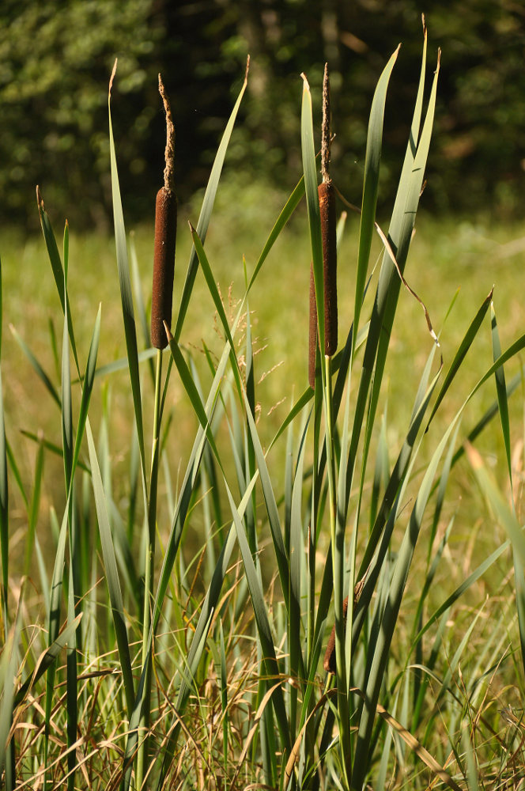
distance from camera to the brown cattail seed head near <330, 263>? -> about 111.3 cm
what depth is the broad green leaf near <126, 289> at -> about 116.1 cm
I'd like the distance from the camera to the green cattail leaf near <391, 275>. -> about 111.3 cm
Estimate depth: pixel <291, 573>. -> about 122.5 cm
